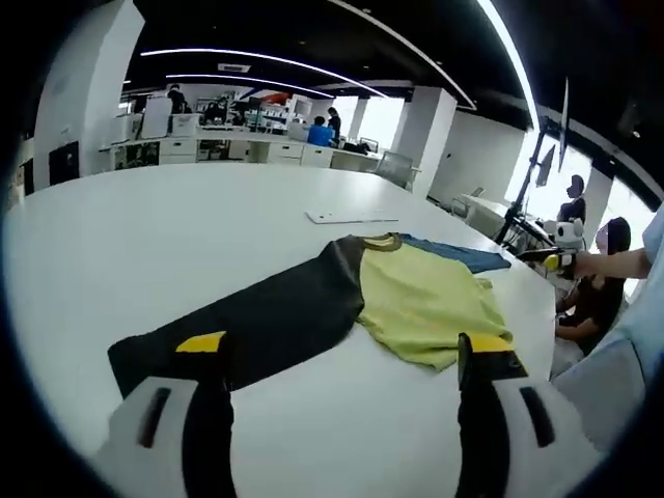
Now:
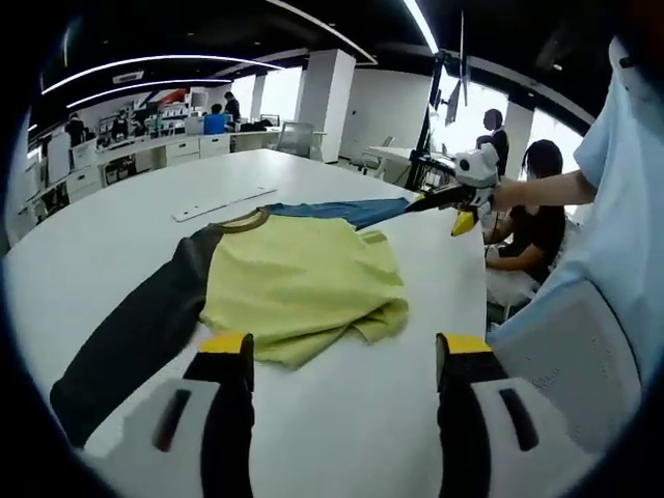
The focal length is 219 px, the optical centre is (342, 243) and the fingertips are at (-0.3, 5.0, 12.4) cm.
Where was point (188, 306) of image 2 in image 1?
[351, 305]
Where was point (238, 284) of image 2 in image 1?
[389, 297]
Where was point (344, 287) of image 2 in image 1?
[474, 317]
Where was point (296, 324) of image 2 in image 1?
[439, 338]
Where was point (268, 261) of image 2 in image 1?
[408, 283]
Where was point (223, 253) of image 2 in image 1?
[370, 266]
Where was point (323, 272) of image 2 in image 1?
[452, 302]
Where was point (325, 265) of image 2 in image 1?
[454, 297]
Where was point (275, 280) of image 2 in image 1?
[417, 300]
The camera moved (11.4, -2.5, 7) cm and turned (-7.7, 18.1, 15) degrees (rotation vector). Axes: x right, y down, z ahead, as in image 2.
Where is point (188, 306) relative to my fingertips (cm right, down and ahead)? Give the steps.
Match in image 1: (351, 305)
Lens distortion: too large to triangulate
Depth ~ 20.0 cm
Right of the camera ~ -17.9 cm
Down from the camera ~ 7.3 cm
Offset = (right, down, depth) - fingertips = (-17.9, 7.3, 20.0) - (-0.3, 5.0, 12.4) = (-17.6, 2.3, 7.6) cm
Between the fingers? no
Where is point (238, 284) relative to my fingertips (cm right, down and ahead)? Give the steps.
Match in image 1: (389, 297)
Lens distortion: too large to triangulate
Depth ~ 24.8 cm
Right of the camera ~ -13.0 cm
Down from the camera ~ 5.2 cm
Offset = (right, down, depth) - fingertips = (-13.0, 5.2, 24.8) - (-0.3, 5.0, 12.4) = (-12.7, 0.2, 12.4) cm
Between the fingers? no
